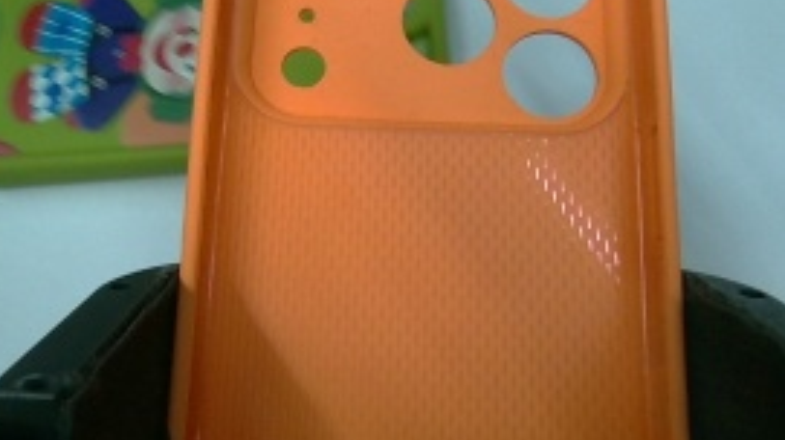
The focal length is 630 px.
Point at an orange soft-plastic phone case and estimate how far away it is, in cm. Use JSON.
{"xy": [427, 424], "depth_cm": 8.5}
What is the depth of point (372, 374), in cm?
8.7
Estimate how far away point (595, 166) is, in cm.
9.2
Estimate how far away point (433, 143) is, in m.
0.093
